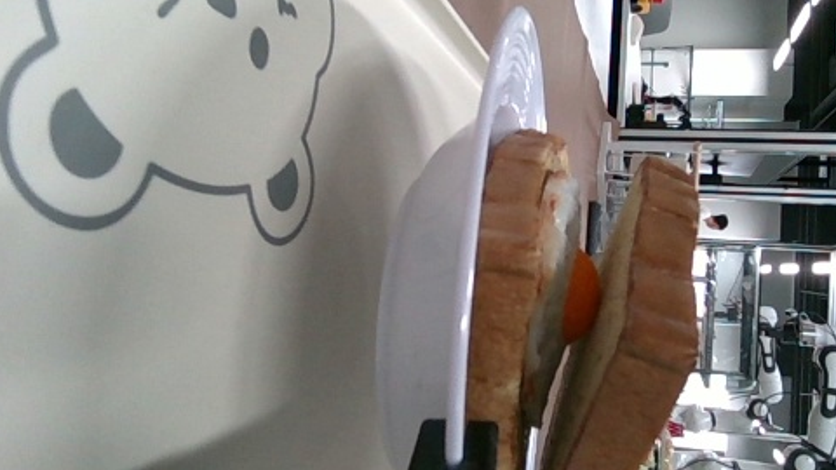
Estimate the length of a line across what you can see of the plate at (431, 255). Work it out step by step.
True span ≈ 12.7 cm
Edges: (395, 467), (512, 10)
Span in pixels = √((512 − 395)² + (467 − 10)²) = 472 px
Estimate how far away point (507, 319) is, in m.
0.16
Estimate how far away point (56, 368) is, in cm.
12.0
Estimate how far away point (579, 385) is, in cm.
17.3
